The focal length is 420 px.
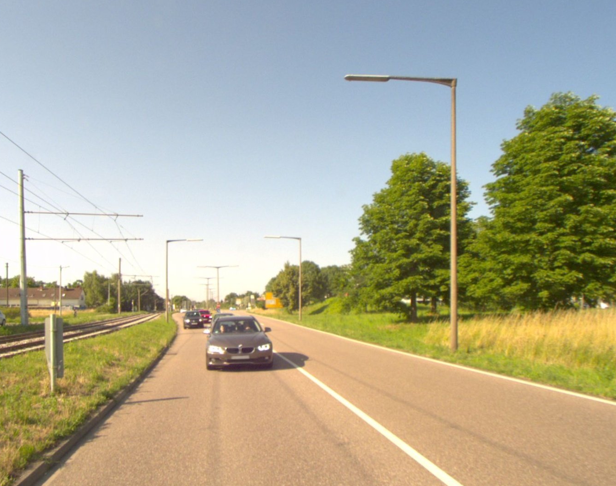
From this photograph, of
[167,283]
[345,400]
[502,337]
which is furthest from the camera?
[167,283]

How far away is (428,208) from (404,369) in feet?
53.6

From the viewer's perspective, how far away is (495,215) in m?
21.2

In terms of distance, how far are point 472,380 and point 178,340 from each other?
17.3 meters

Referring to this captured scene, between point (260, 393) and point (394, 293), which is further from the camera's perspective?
point (394, 293)

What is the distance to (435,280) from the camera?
25983 mm

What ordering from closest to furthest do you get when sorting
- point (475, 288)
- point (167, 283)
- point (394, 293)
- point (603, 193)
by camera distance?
1. point (603, 193)
2. point (475, 288)
3. point (394, 293)
4. point (167, 283)

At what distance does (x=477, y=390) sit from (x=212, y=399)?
17.1 ft

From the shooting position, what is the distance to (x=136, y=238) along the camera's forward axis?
2610 cm

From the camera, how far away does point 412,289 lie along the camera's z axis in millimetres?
25336

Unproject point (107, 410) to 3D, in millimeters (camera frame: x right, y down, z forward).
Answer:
(-3329, 2735, 6118)

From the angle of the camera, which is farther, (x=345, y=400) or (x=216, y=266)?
(x=216, y=266)

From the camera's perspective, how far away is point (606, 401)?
24.5 ft

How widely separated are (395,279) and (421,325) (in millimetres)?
3195

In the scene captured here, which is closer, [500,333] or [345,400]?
[345,400]

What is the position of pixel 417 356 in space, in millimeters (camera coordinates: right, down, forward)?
(3502, 3850, 14411)

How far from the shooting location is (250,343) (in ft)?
35.4

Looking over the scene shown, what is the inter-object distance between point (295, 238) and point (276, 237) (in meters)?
1.90

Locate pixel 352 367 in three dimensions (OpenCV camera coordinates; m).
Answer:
(1.17, 3.54, 11.85)

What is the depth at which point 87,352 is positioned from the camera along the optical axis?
10564 millimetres

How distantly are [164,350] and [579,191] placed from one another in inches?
750

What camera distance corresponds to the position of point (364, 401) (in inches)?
290

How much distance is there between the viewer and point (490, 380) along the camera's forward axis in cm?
979
